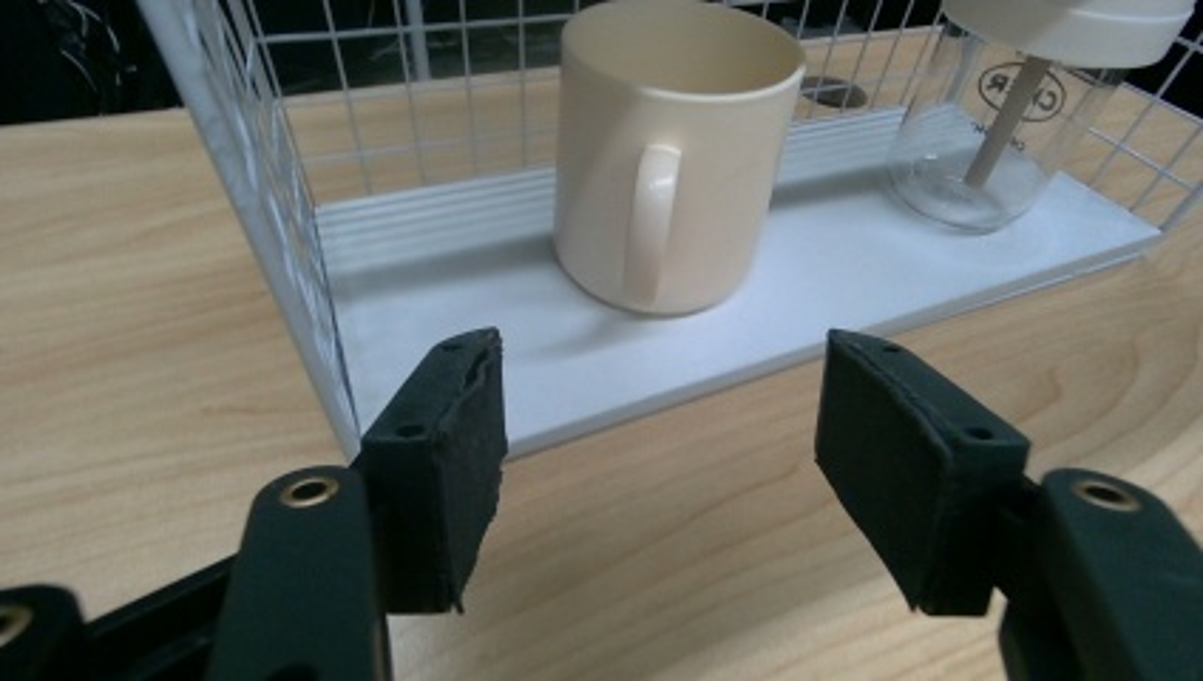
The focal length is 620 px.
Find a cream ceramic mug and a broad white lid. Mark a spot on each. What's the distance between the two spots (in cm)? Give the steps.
Cream ceramic mug: pixel (679, 66), depth ~ 23.1 cm
Broad white lid: pixel (1099, 35), depth ~ 21.5 cm
Offset in the image plane ~ 14.6 cm
Depth offset = 23.1 - 21.5 = 1.6 cm
Distance = sqrt(offset in the image plane**2 + depth offset**2) = sqrt(14.6**2 + 1.6**2) = 14.7 cm
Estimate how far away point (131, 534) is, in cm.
18.5
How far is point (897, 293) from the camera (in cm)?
26.3
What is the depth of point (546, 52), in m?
1.95
